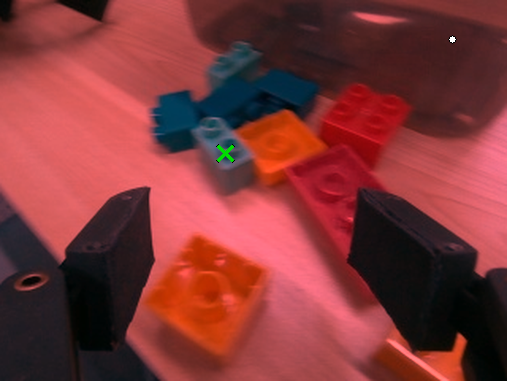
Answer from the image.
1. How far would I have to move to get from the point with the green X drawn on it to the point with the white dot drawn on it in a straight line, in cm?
9.9
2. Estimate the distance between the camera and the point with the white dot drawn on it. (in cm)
13.9
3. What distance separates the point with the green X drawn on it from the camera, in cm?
15.0
